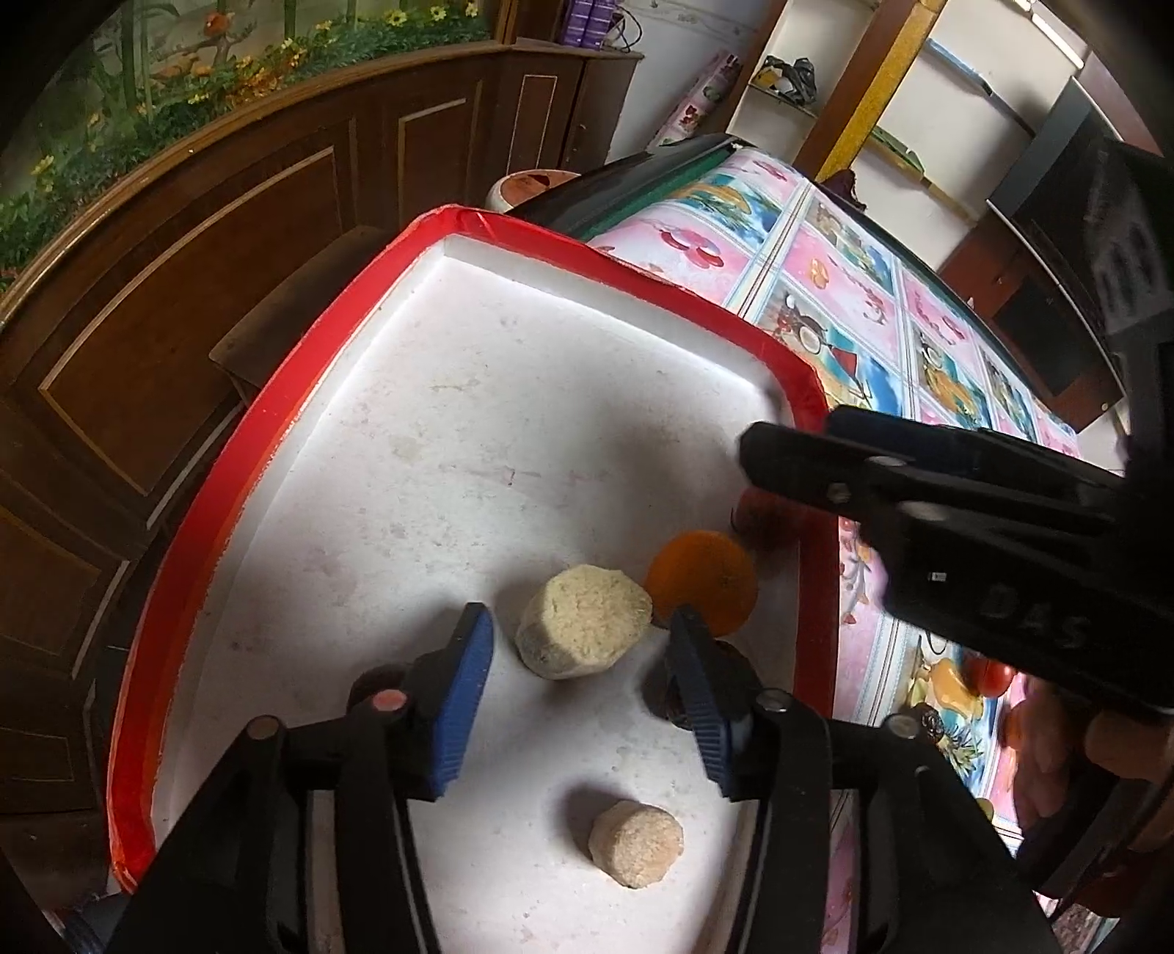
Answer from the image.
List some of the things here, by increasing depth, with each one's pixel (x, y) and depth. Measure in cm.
1. beige round chunk: [637, 844]; 9.4 cm
2. beige round chunk: [585, 618]; 10.9 cm
3. orange fruit: [708, 572]; 13.2 cm
4. white red-rimmed tray: [495, 406]; 16.8 cm

